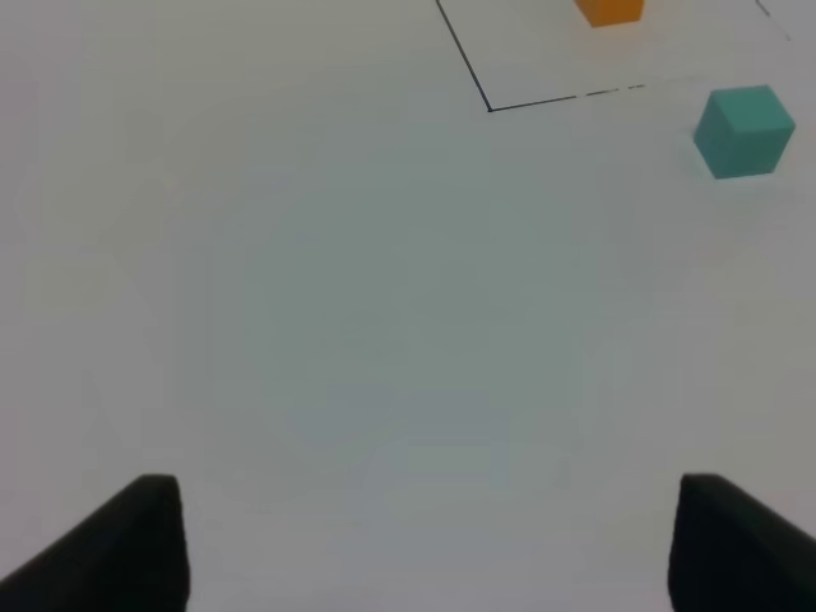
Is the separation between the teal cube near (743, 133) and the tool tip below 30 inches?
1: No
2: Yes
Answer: 2
